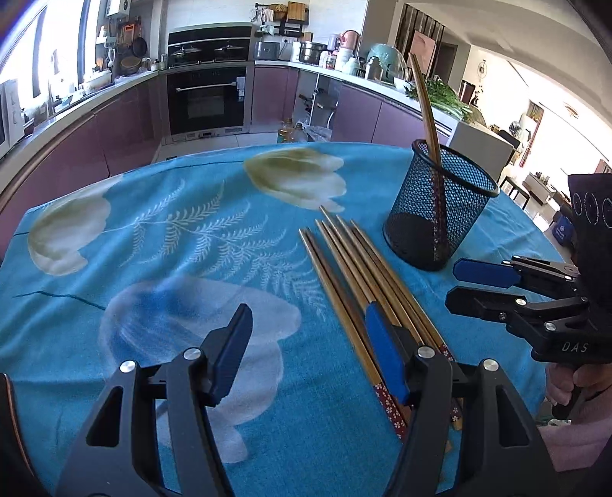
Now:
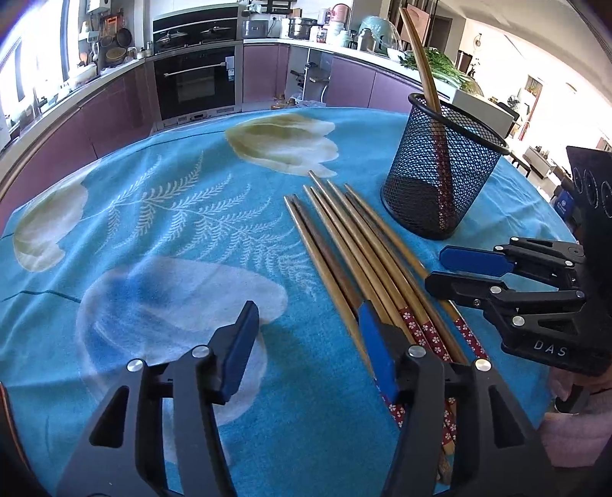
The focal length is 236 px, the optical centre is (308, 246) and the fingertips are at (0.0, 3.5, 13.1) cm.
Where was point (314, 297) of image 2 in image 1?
[324, 317]
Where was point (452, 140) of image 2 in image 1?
[448, 183]
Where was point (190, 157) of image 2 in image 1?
[211, 184]
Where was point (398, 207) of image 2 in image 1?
[398, 242]
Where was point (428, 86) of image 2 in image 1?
[430, 132]
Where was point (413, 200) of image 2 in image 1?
[411, 235]
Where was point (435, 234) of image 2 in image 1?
[430, 265]
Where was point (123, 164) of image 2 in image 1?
[147, 183]
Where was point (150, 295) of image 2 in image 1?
[178, 309]
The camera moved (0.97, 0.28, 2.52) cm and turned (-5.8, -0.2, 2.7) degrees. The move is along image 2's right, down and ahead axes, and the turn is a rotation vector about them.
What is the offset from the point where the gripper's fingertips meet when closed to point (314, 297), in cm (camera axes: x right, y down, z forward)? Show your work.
Match in image 1: (324, 317)
Lens distortion: small
Without the rotation = (324, 317) rotated by (5.8, 0.2, -2.7) degrees = (327, 291)
Parallax in x = 327 - 314 = 13 px
Pixels from centre = 327 - 308 = 19 px
Depth = (focal length × move right - pixels from centre × move ahead) / parallax = (236 × 0.97 - 19 × 2.52) / 13 = (228.92 - 47.88) / 13 = 181.04 / 13 = 13.9 cm
Right of the camera = (x - centre x) × depth / focal length = (314 - 308) × 13.9 / 236 = 0.4 cm
Down from the camera = (y - centre y) × depth / focal length = (297 - 246) × 13.9 / 236 = 3.0 cm
Offset = (right, down, depth) - fingertips = (0.4, 3.0, 13.9) - (0.0, 3.5, 13.1) = (0.4, -0.5, 0.8) cm
Between the fingers? maybe
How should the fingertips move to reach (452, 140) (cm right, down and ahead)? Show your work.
Match in image 1: (448, 183)
Lens distortion: too large to triangulate
Estimated depth ≈ 11.5 cm
Right of the camera ≈ 8.9 cm
Down from the camera ≈ -6.6 cm
Offset = (right, down, depth) - fingertips = (8.9, -6.6, 11.5) - (0.0, 3.5, 13.1) = (8.9, -10.1, -1.6) cm
Between the fingers? no
